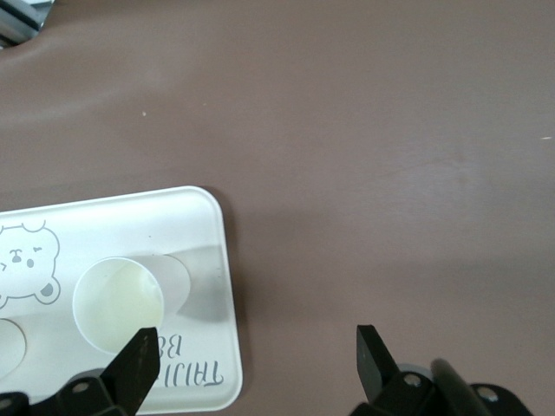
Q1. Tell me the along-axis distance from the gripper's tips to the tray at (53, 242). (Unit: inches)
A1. 7.8

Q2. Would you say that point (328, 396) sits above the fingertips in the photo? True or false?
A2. False

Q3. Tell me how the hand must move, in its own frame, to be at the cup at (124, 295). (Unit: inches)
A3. 5.8 to the left, 2.0 down, 7.1 forward

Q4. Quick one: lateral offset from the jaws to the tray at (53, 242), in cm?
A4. 23.1 to the left

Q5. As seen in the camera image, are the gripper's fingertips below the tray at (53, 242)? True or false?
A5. True

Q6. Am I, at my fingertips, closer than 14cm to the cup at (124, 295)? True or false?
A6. False

